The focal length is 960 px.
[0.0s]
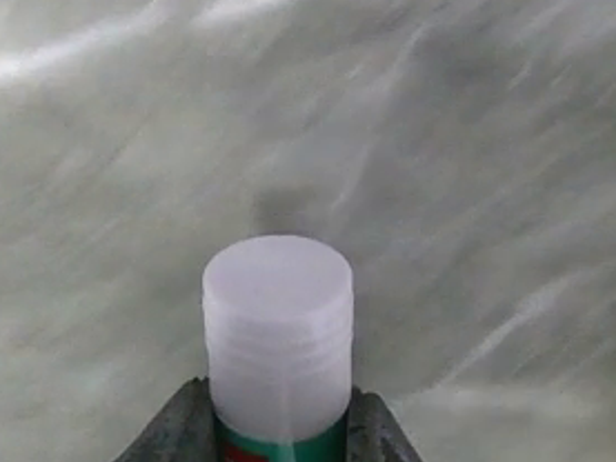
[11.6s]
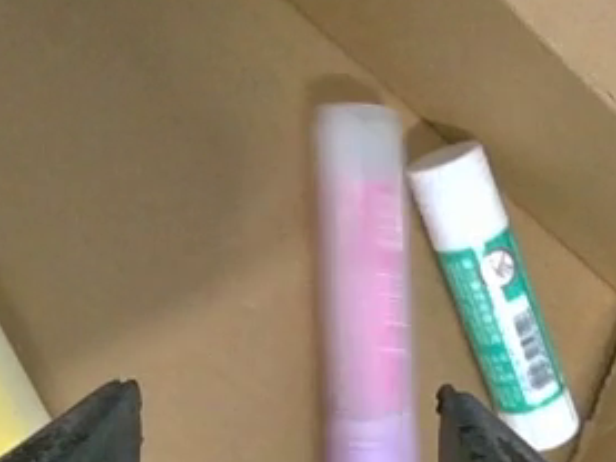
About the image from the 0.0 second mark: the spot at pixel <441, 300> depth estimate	14.8cm
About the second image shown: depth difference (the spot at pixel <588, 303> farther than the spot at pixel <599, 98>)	7.6cm
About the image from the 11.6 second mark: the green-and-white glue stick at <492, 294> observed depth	23.5cm
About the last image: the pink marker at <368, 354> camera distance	22.1cm
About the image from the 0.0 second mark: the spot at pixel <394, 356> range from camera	15.3cm
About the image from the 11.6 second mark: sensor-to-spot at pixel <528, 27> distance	18.9cm
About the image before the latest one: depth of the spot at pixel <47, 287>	14.5cm
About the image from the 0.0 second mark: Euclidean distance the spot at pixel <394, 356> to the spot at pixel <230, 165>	4.2cm
